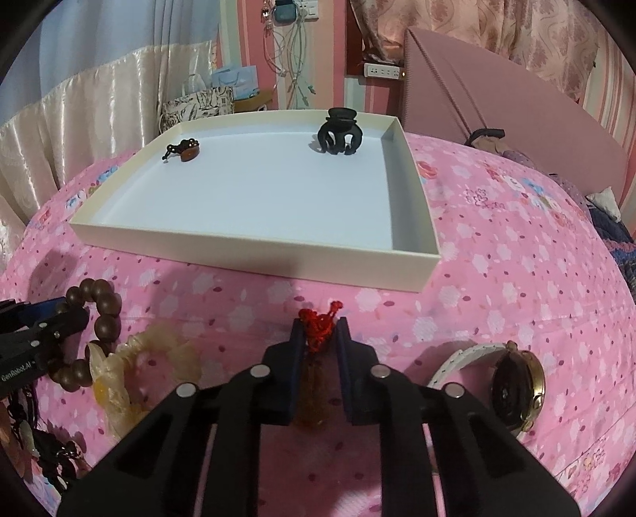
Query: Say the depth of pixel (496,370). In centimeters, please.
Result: about 9.9 centimeters
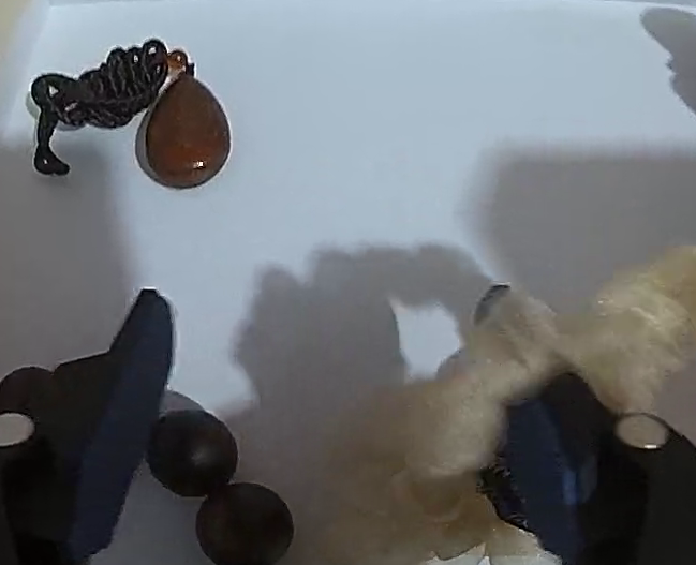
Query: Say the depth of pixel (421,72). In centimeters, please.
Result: about 19.9 centimeters
